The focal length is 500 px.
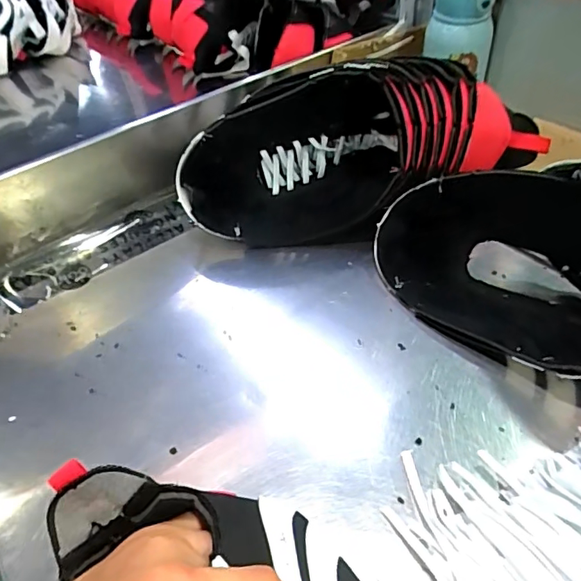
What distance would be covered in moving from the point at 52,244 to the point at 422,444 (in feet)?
1.408

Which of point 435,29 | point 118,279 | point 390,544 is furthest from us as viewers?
point 435,29

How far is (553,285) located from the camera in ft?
1.537

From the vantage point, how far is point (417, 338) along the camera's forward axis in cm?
42.4

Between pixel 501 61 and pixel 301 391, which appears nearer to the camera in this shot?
pixel 301 391

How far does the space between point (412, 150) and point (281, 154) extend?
0.140 meters

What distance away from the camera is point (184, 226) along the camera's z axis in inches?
22.89

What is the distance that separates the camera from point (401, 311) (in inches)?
17.57

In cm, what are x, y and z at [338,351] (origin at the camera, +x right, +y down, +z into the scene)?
(4.0, 5.1, 42.4)

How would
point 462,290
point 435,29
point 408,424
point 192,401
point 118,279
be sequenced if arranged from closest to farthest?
point 408,424
point 192,401
point 462,290
point 118,279
point 435,29

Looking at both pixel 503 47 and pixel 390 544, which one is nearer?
pixel 390 544

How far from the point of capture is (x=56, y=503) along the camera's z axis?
24.9cm

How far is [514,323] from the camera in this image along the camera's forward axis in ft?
1.362

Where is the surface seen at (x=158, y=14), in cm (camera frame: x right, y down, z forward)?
(-24.5, -51.3, 93.3)

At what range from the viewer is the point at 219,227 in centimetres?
52.1

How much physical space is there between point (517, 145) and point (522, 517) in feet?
1.236

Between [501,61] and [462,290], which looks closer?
[462,290]

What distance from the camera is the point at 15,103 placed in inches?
42.15

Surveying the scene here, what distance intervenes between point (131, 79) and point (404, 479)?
3.637 ft

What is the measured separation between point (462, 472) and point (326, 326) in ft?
0.565

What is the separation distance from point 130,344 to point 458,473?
0.288m

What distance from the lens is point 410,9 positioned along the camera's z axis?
68.8 cm

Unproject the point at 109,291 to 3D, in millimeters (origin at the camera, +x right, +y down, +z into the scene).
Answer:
(-182, 1, 507)
